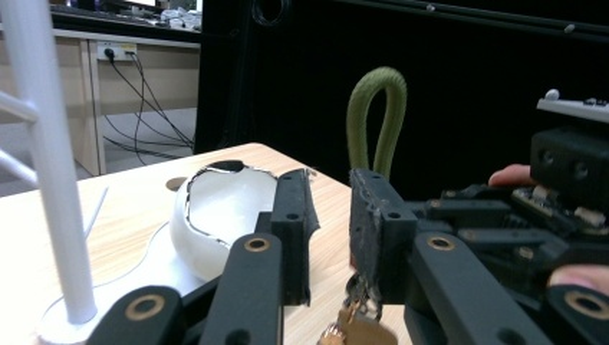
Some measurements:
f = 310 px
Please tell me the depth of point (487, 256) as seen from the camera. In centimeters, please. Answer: Around 13.1 cm
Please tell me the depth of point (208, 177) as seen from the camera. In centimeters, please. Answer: Around 31.2 cm
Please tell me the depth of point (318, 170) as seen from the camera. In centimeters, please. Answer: Around 131.7 cm
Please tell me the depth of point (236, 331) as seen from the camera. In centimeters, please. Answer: Around 5.0 cm
